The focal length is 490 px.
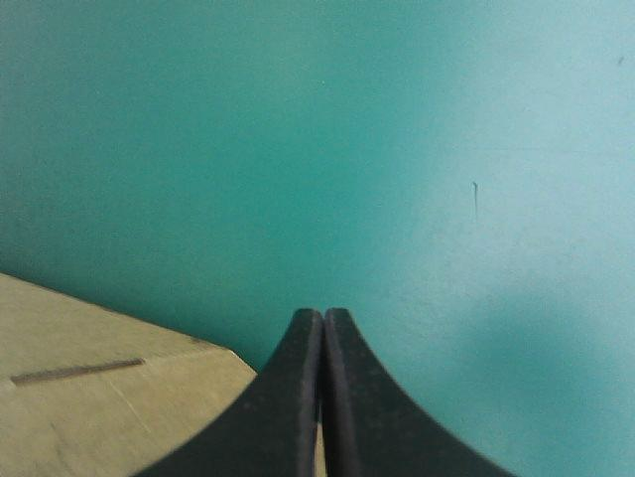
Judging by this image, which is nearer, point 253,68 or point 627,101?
point 627,101

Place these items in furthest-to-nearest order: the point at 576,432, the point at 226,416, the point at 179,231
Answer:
the point at 179,231
the point at 576,432
the point at 226,416

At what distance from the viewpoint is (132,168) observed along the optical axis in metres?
0.355

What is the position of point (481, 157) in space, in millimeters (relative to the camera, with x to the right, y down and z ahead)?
(89, -31, 266)

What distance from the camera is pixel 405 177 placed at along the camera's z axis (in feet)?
0.920

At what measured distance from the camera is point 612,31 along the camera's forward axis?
0.251 m

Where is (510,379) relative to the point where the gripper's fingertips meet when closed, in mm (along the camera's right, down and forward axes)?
(93, 47, 117)

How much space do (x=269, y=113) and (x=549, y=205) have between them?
0.590 ft

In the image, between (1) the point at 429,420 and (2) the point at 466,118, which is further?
(2) the point at 466,118

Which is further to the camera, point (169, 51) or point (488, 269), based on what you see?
point (169, 51)

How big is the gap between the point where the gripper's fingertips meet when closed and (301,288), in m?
0.170

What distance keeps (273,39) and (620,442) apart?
0.986ft

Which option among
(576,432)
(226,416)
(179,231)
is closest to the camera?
(226,416)

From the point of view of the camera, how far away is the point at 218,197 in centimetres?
32.9

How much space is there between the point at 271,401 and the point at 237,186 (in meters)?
0.256

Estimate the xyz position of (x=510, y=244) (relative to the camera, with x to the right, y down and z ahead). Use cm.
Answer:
(9.9, 1.5, 25.2)

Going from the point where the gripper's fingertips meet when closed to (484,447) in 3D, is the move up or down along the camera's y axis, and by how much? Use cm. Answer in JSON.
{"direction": "down", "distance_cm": 8.0}

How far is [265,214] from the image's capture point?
12.33 inches

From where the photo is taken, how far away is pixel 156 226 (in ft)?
1.107

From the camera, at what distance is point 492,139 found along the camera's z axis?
0.869ft

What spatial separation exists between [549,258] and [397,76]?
135mm

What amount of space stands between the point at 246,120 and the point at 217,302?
0.403 ft

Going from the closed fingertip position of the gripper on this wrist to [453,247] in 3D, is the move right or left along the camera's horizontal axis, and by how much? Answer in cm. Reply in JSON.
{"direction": "right", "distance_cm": 7.2}

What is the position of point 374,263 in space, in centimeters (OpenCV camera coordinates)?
(3.3, 2.7, 27.7)

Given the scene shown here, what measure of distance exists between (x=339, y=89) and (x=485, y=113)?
91 millimetres

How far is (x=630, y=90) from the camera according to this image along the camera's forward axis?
244 millimetres

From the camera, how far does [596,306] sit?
0.231m
